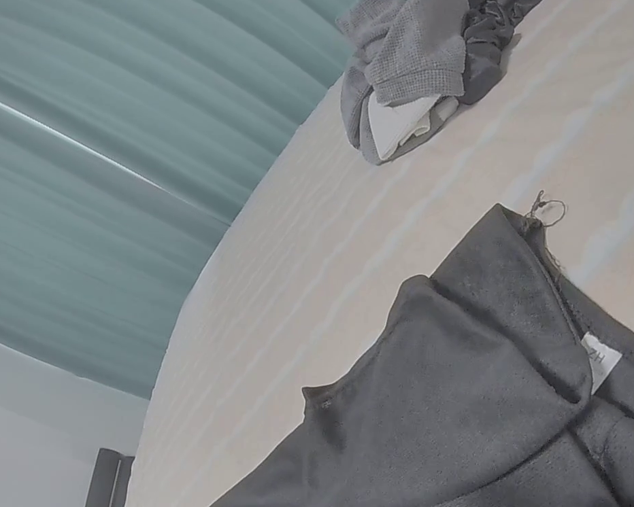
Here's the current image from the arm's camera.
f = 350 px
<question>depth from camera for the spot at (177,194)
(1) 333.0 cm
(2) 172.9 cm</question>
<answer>(2)</answer>
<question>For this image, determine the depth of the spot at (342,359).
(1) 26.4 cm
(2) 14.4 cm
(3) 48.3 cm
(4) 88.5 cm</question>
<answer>(1)</answer>
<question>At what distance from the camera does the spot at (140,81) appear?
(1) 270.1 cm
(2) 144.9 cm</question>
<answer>(2)</answer>
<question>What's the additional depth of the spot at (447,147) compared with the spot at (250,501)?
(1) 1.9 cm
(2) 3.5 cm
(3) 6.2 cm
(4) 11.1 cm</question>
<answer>(3)</answer>
